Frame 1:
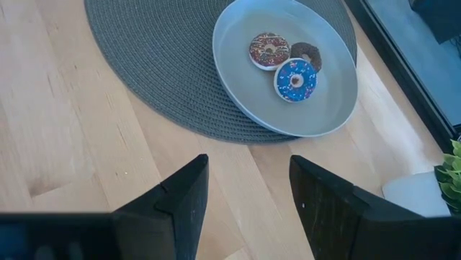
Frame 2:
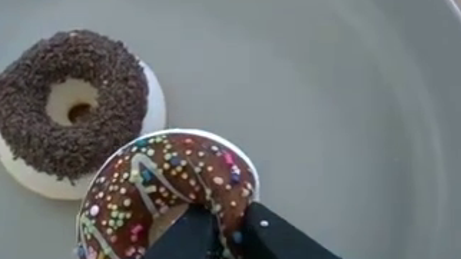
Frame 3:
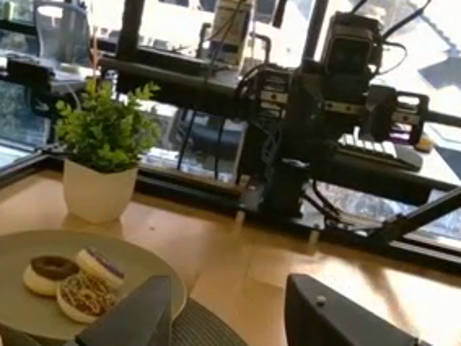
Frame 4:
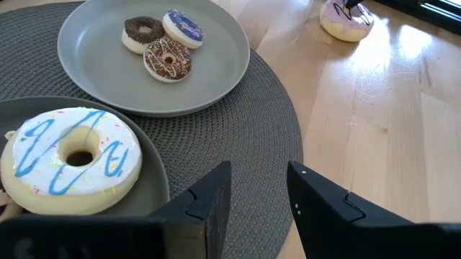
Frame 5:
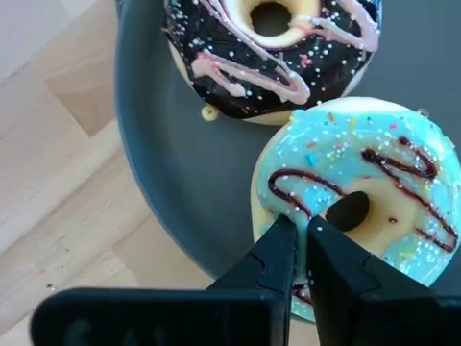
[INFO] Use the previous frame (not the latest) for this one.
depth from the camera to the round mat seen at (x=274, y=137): 24.3 cm
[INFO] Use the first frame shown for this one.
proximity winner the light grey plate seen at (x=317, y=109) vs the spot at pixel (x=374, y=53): the light grey plate seen at (x=317, y=109)
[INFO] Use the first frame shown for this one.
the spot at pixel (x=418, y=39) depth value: 220.5 cm
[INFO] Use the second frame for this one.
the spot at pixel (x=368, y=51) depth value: 15.4 cm
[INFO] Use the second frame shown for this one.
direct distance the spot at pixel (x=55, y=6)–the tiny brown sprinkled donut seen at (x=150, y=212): 9.4 cm
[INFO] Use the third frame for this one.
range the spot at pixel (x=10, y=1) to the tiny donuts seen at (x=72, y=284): 279.2 cm
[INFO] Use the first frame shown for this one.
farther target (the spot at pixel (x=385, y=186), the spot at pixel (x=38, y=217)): the spot at pixel (x=385, y=186)
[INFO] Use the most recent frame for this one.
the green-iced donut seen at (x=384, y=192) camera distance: 9.9 cm
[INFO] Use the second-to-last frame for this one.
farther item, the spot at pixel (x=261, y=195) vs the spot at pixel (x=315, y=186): the spot at pixel (x=261, y=195)
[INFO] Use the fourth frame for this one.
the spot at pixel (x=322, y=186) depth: 7.7 cm
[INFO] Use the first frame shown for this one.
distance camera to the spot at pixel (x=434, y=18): 234.1 cm
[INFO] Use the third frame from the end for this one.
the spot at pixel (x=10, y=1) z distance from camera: 279.9 cm
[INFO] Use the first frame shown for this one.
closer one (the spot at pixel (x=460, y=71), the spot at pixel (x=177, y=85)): the spot at pixel (x=177, y=85)
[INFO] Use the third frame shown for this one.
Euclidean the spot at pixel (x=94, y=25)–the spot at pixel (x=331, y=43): 246.0 cm
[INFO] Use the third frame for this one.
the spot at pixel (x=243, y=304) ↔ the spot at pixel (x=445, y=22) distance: 236.9 cm
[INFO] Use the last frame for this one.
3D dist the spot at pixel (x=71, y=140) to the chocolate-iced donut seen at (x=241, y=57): 8.9 cm
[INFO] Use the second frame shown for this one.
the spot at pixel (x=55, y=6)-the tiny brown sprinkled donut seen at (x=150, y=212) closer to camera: the tiny brown sprinkled donut seen at (x=150, y=212)
